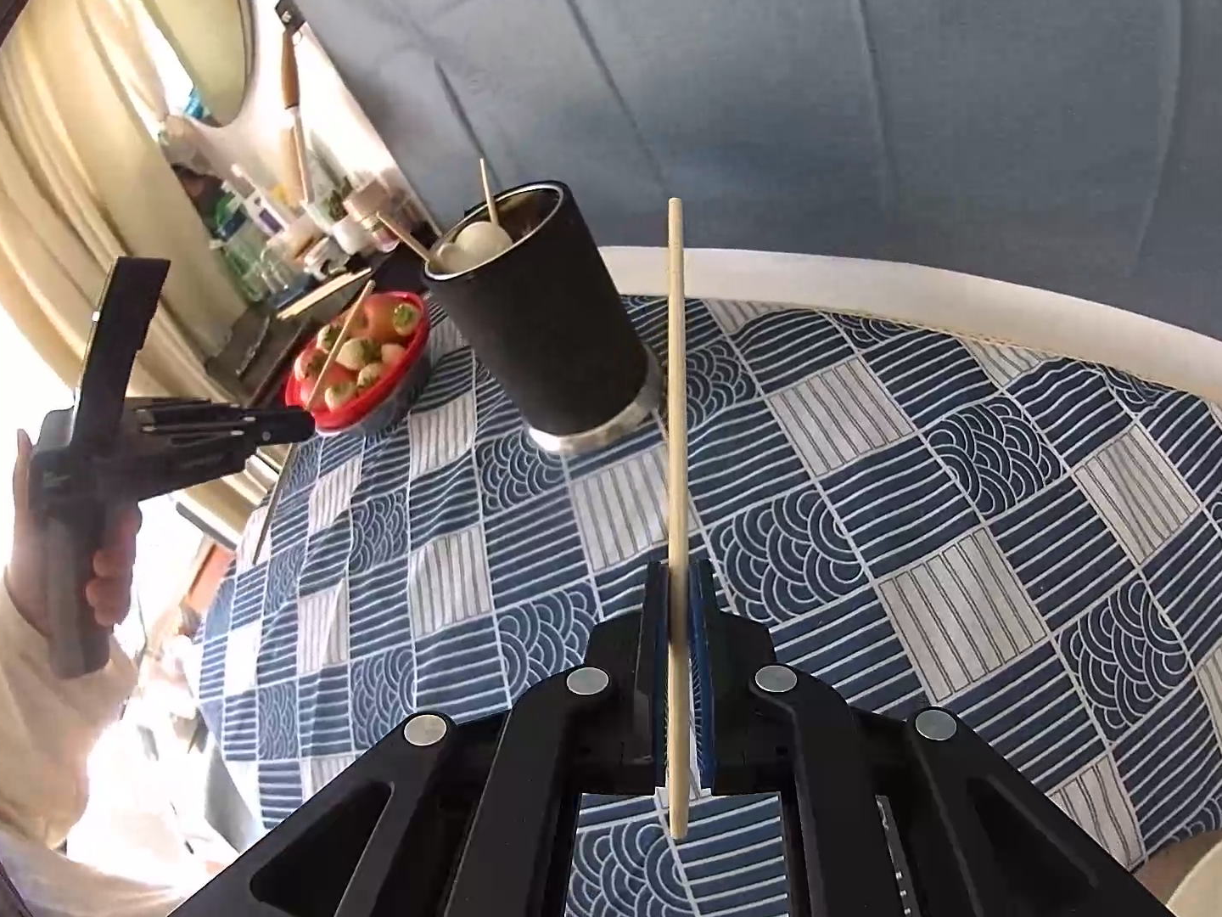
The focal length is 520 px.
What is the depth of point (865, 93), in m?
0.27
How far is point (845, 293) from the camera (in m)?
0.40
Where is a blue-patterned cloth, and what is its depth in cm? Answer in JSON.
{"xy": [1075, 557], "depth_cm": 21.8}
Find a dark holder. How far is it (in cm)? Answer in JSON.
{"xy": [542, 319], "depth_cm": 29.2}
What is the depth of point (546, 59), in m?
0.34
